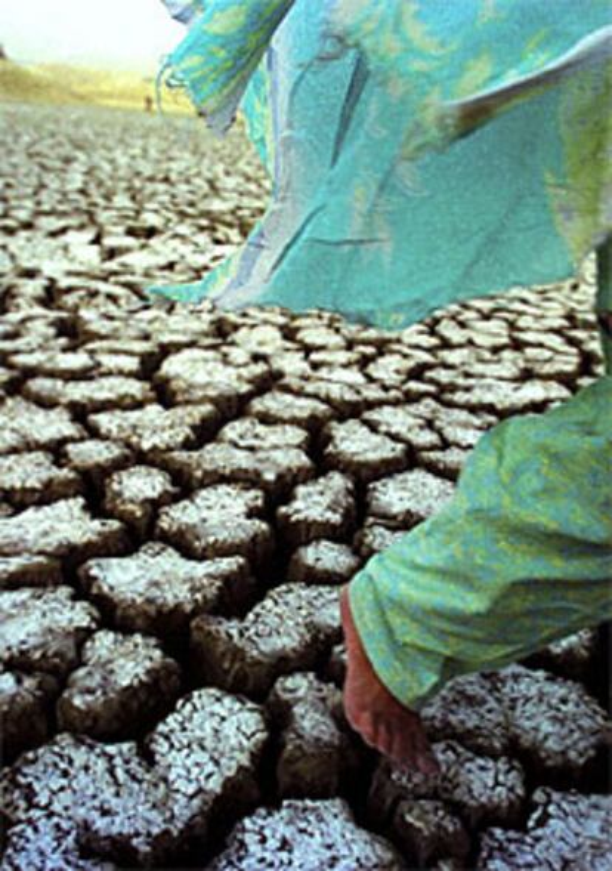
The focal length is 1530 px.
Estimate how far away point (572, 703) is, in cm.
188.8
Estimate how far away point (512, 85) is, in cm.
141.8
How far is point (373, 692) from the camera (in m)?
1.707
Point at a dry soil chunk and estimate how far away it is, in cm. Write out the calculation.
Location: (306, 842)
Endpoints: (229, 840), (393, 848)
Size in pixels = sqrt((393 - 229)^2 + (848 - 840)^2) = 164 px
Physical size ≈ 18.0 cm
Depth = focal length * physical size / size in pixels = 1530 * 18.0 / 164 = 167.9 cm
